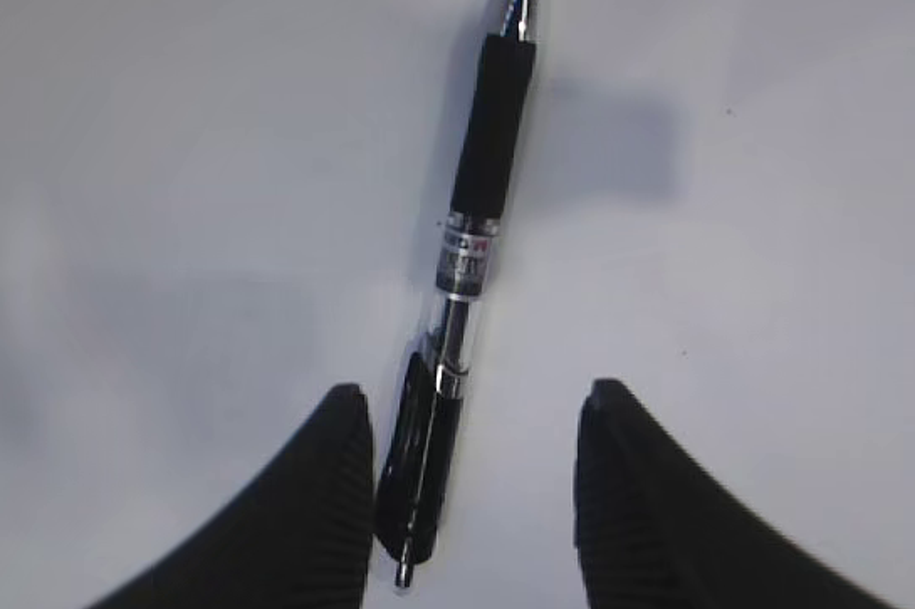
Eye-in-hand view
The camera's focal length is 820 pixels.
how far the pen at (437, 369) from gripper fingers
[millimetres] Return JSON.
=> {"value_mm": 68}
